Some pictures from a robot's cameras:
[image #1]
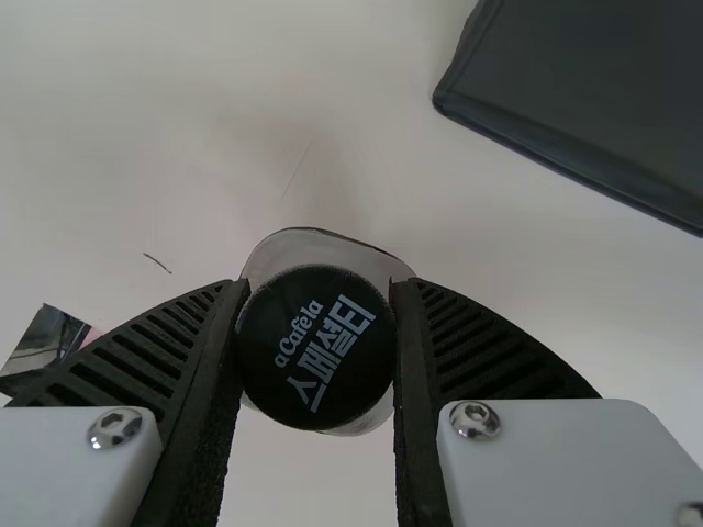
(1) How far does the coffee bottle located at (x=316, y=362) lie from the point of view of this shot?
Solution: 9.6 cm
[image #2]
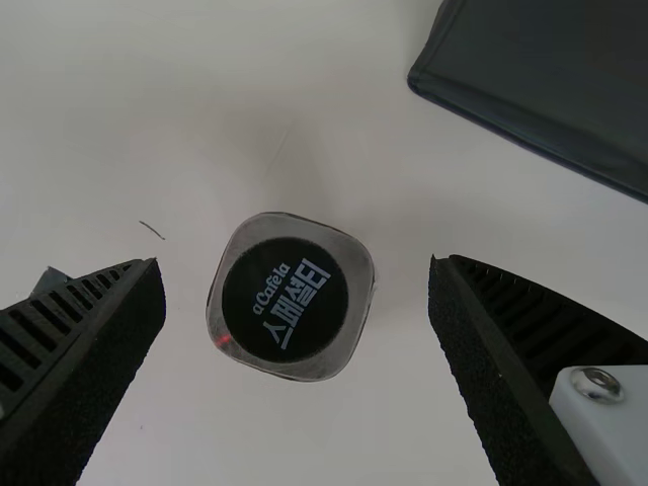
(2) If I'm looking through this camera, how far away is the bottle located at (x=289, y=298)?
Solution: 11.8 cm
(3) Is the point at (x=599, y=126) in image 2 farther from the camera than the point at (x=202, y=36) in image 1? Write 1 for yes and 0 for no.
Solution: 0
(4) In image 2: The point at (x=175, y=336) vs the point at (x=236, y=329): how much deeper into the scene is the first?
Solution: 15.7 cm
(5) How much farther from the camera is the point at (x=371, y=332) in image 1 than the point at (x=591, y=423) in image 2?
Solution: 3.9 cm
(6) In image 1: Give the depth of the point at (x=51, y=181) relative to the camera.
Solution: 28.4 cm
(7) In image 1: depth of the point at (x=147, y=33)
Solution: 29.9 cm
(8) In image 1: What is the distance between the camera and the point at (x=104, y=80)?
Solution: 29.4 cm
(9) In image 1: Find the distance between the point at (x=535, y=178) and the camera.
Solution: 30.7 cm
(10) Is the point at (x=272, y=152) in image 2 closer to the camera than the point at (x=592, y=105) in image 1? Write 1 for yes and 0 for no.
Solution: 0
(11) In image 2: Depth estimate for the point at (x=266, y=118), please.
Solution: 29.5 cm
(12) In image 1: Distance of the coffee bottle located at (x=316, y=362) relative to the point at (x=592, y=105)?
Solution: 22.6 cm
